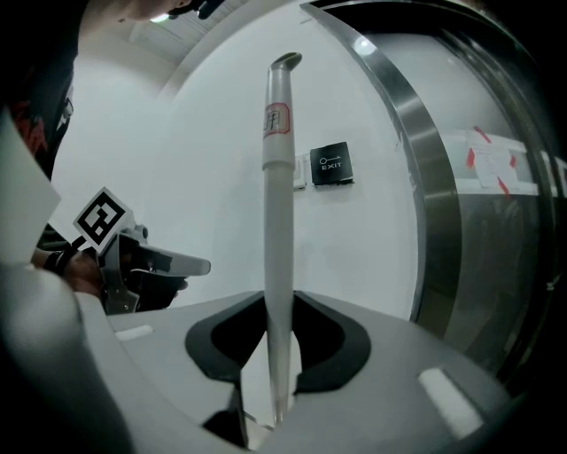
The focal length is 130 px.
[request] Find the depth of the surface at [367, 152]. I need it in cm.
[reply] About 23 cm.
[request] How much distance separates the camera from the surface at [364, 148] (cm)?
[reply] About 23 cm.
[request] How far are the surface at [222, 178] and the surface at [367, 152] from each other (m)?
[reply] About 0.45 m.
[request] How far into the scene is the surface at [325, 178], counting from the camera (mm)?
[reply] About 262 mm.
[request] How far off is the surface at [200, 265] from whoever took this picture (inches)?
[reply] About 7 in.
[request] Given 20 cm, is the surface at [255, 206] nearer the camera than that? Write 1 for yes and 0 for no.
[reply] 0
